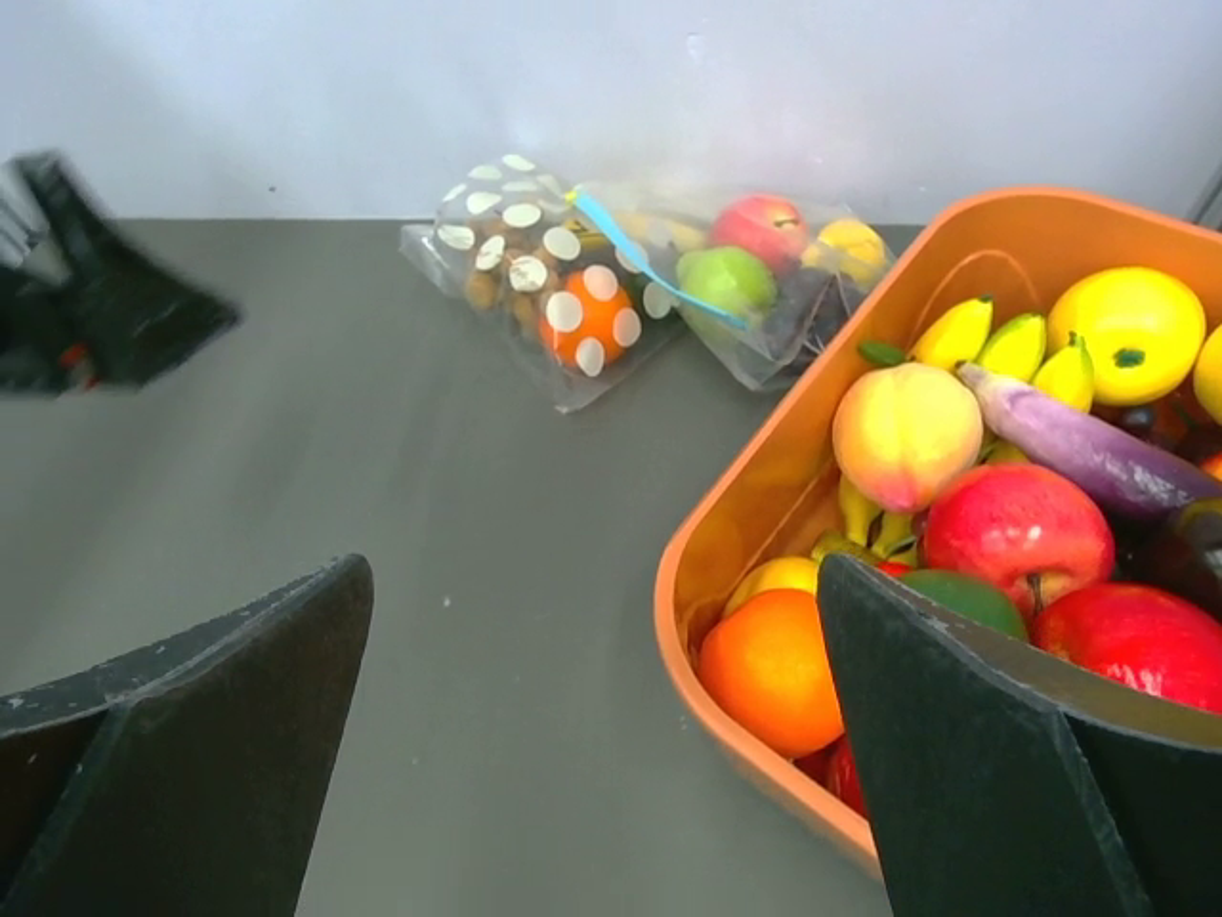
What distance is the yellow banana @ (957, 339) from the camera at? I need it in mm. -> It's 423 millimeters away.
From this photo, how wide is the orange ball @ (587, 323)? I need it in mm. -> That'd be about 75 millimeters.
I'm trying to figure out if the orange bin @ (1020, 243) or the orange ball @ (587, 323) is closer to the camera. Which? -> The nearer one is the orange bin.
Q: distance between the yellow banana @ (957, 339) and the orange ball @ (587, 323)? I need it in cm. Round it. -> Around 26 centimeters.
